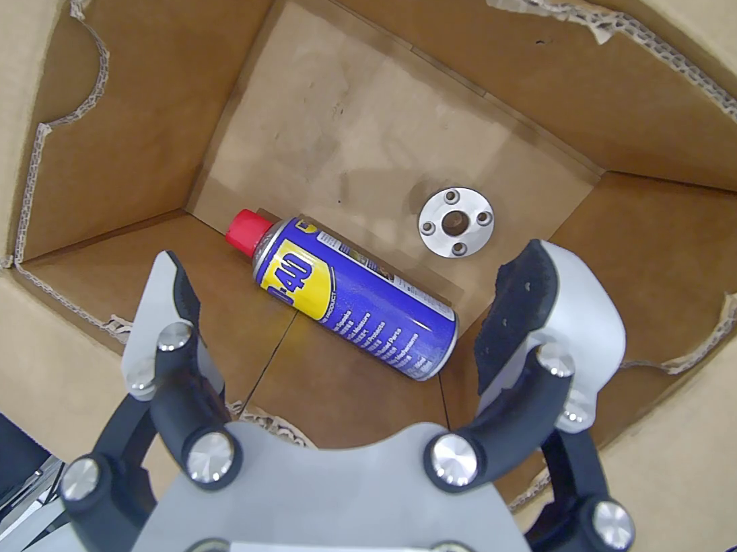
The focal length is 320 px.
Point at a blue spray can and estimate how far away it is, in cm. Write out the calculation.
Position in the image: (344, 305)
Opposite edges: (232, 223), (450, 354)
Span in the image = √((450 - 232)² + (354 - 223)²) = 254 px
Real span ≈ 19.3 cm
Depth = focal length · real span / span in the image = 320 · 19.3 / 254 = 24.3 cm
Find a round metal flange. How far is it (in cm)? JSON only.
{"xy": [455, 223], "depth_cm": 24.7}
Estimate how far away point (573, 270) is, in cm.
8.6
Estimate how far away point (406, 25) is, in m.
0.201
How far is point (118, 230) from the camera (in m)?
0.229
